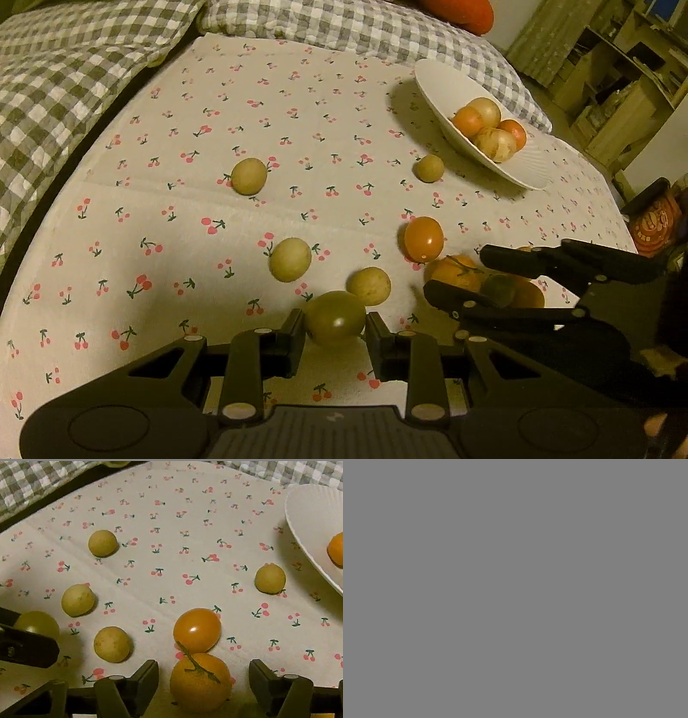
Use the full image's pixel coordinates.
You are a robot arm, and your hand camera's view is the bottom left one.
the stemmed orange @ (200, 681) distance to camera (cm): 15.1
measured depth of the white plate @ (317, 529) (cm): 27.2
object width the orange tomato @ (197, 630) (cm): 3.2
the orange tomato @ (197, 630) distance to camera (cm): 18.1
